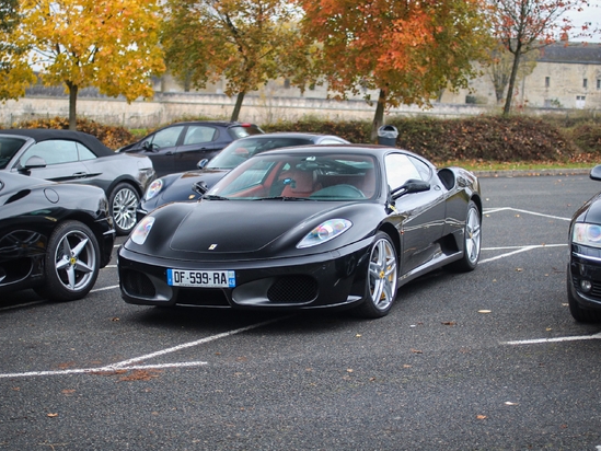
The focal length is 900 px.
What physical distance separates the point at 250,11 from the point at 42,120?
7.88 metres

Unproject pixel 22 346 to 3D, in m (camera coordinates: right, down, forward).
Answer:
(-1.85, 0.81, 5.97)

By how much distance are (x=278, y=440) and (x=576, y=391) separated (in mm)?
1758

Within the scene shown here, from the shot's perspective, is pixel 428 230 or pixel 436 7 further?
pixel 436 7

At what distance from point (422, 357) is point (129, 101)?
22415mm

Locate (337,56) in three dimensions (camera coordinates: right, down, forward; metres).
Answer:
(1.17, -5.32, 28.31)

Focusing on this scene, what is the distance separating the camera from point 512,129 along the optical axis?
96.0 feet

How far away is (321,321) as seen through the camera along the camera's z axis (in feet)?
22.1

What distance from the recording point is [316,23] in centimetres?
2758

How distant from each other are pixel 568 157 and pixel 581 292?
2480cm

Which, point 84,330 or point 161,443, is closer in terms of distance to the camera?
point 161,443

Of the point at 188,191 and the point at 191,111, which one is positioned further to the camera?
the point at 191,111

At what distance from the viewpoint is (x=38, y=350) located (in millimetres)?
5833

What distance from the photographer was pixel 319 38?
28250 mm

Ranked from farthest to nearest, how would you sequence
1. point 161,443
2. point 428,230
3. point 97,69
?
1. point 97,69
2. point 428,230
3. point 161,443

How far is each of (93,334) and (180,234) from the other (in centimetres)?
97

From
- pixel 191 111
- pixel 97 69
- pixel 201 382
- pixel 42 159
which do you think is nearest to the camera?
pixel 201 382

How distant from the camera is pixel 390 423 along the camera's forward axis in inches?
170

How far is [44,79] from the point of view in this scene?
1000 inches

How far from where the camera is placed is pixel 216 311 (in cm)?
710

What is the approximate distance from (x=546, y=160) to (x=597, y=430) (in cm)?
2603

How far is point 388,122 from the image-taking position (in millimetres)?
29842

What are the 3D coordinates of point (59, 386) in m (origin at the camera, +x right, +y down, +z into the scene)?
(-1.33, 0.89, 4.97)
